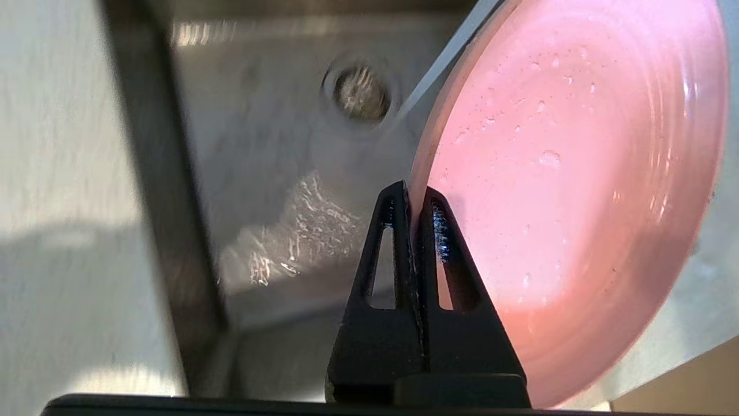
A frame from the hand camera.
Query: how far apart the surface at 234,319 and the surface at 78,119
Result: Looks like 27.7 centimeters.
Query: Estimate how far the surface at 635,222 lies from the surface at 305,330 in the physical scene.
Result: Best guess: 34.1 centimeters.
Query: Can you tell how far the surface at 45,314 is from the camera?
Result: Around 21.7 centimeters.
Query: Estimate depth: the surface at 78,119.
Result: Roughly 23.6 centimeters.
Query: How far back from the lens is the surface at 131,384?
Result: Close to 22.7 centimeters.
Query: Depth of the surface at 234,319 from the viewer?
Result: The surface at 234,319 sits about 44.1 centimeters away.
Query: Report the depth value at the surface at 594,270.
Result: About 21.1 centimeters.
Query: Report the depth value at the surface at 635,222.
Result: Close to 20.9 centimeters.
